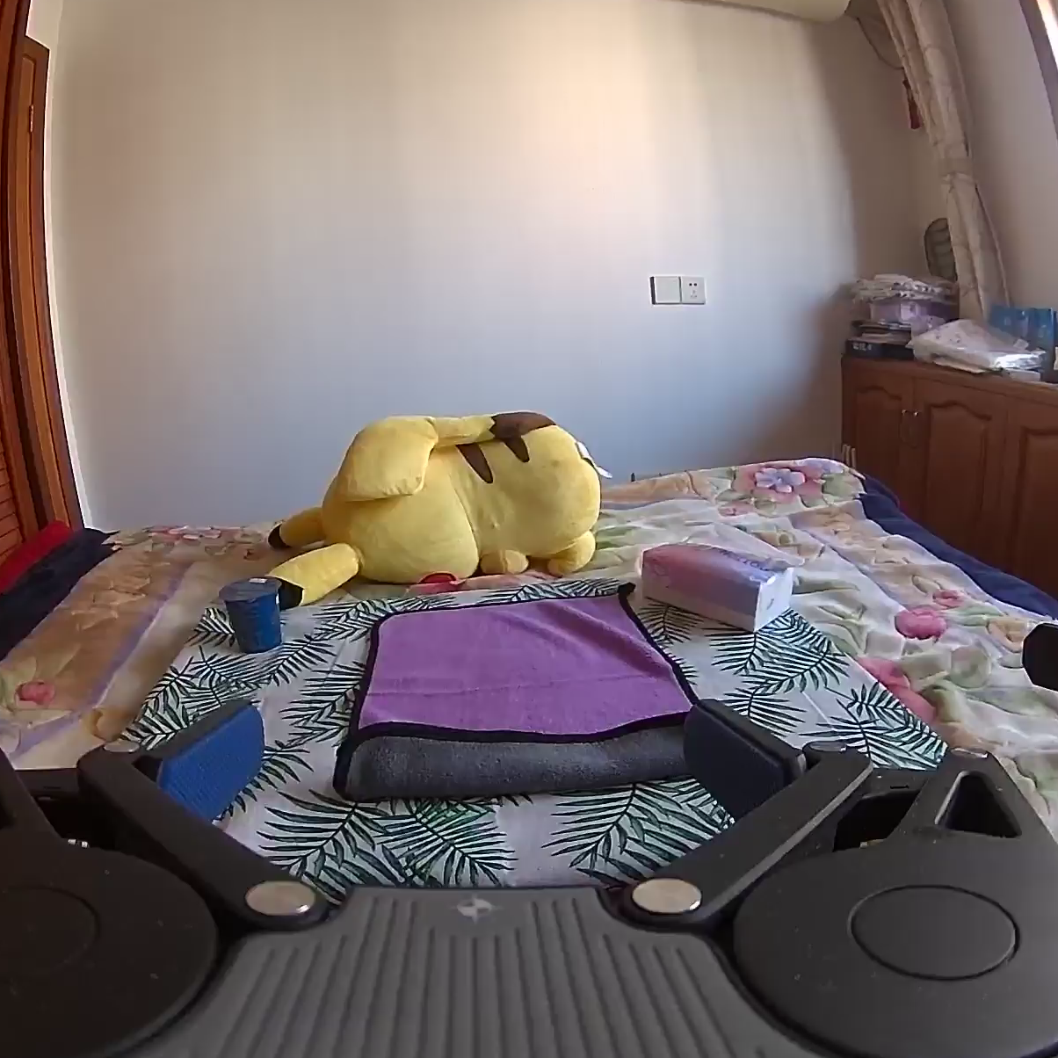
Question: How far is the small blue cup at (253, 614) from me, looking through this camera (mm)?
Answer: roughly 659 millimetres

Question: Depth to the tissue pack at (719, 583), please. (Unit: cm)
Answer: roughly 65.9 centimetres

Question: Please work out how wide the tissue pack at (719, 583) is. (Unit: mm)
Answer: roughly 77 millimetres

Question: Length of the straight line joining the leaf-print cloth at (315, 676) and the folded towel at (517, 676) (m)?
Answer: roughly 0.197 metres

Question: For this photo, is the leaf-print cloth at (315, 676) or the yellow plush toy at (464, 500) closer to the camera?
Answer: the leaf-print cloth

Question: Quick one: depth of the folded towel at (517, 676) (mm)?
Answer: roughly 590 millimetres

